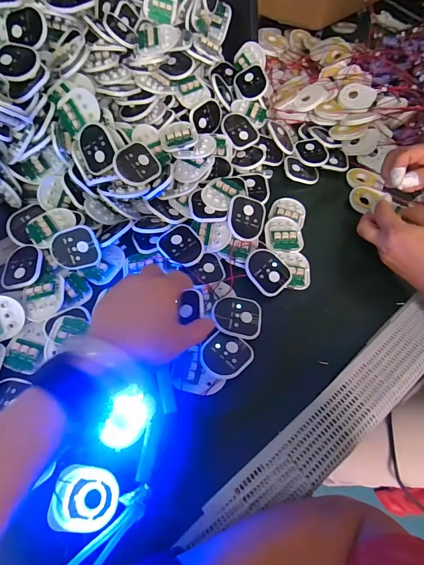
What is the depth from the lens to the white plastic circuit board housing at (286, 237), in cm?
45.3
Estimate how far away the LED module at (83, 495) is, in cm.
29.1
